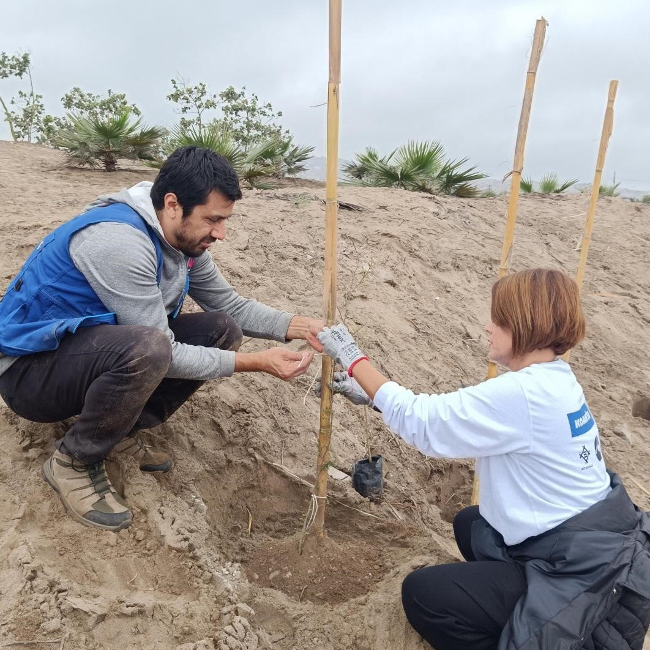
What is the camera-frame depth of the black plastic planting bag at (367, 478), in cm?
270.5
